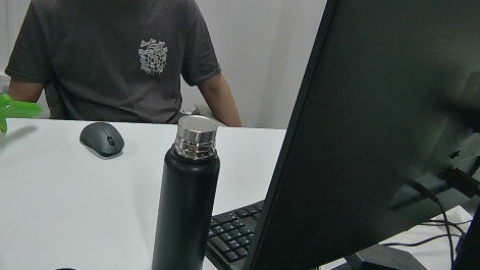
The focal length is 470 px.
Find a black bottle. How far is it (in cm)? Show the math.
Pixel: (185, 203)
Edge pixels: (159, 196), (213, 203)
Size in pixels = sqrt((213 - 159)^2 + (203 - 196)^2) = 54 px
Real size: about 6.9 cm
Depth = focal length * real size / size in pixels = 470 * 6.9 / 54 = 60.1 cm
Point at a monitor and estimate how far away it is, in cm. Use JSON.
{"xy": [405, 109], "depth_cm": 43.3}
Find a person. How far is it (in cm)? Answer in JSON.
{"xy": [113, 40], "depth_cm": 122.9}
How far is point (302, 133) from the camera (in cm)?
37.9
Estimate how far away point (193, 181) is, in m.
0.565
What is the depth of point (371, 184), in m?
0.474
